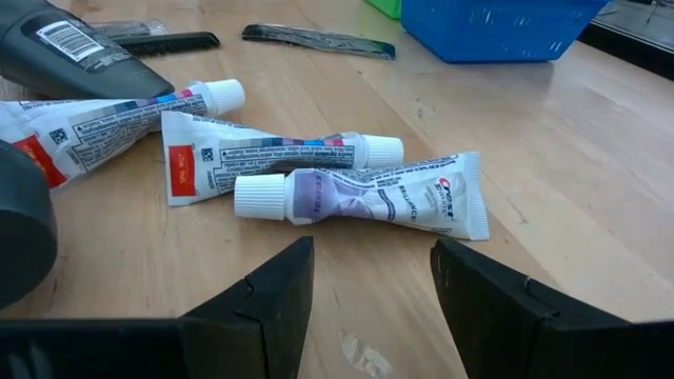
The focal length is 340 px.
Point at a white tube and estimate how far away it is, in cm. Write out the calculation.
Position in the image: (422, 195)
Endpoints: (235, 196), (481, 196)
Apparent size = 481 - 235 = 246 px
Real size ~ 9.6 cm
Depth = focal length * real size / apparent size = 340 * 9.6 / 246 = 13.3 cm
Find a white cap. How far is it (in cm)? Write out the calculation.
Position in the image: (260, 188)
Endpoints: (235, 196), (284, 196)
Apparent size = 284 - 235 = 49 px
Real size ~ 1.8 cm
Depth = focal length * real size / apparent size = 340 * 1.8 / 49 = 12.5 cm
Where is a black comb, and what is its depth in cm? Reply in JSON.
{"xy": [170, 43], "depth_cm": 24.5}
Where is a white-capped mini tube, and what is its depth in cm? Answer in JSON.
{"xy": [71, 133], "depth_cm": 12.4}
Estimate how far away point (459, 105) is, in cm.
23.4
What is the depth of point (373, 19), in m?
0.355
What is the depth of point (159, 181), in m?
0.144
